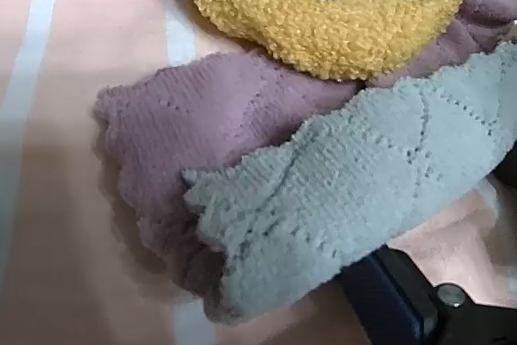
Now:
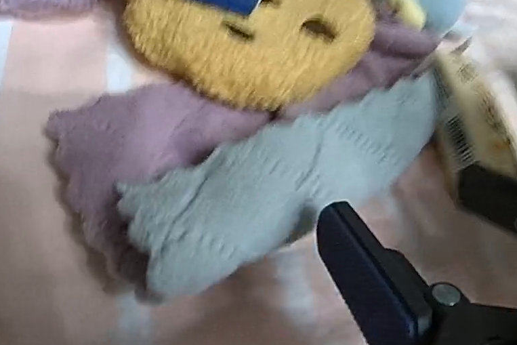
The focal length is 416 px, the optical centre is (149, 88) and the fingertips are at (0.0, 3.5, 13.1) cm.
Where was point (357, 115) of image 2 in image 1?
[462, 80]
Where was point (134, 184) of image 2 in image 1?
[205, 169]
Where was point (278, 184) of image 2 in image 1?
[384, 163]
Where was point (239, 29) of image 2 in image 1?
out of view
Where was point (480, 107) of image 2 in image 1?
out of view
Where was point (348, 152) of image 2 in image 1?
[457, 123]
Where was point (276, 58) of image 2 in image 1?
[363, 20]
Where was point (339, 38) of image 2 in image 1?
out of view
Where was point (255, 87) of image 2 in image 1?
[341, 53]
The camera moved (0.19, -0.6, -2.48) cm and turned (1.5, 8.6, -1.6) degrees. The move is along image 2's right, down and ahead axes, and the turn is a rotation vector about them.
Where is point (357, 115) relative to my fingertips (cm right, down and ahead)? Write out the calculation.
Same point in image 1: (462, 80)
Lens distortion: too large to triangulate
Depth by eye ≈ 14.3 cm
Right of the camera ≈ 7.8 cm
Down from the camera ≈ 1.0 cm
From the fingertips = (right, down, depth) - fingertips = (7.8, 1.0, 14.3) - (0.0, 3.5, 13.1) = (7.8, -2.5, 1.2) cm
If I closed now, would that point be between the fingertips? no
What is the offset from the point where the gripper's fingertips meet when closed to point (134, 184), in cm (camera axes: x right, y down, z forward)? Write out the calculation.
Same point in image 1: (205, 169)
Lens distortion: small
Corrected for the turn = (205, 169) rotated by (-1.5, -8.6, 1.6) degrees = (140, 180)
Shift in x = 140 - 134 = 6 px, too small to triangulate
Depth by eye ≈ 13.0 cm
Right of the camera = (x - centre x) * depth / focal length = (134 - 149) * 13.0 / 416 = -0.5 cm
Down from the camera = (y - centre y) * depth / focal length = (184 - 88) * 13.0 / 416 = 3.0 cm
From the fingertips = (right, down, depth) - fingertips = (-0.5, 3.0, 13.0) - (0.0, 3.5, 13.1) = (-0.5, -0.5, -0.1) cm
If I closed now, would that point be between the fingertips? yes
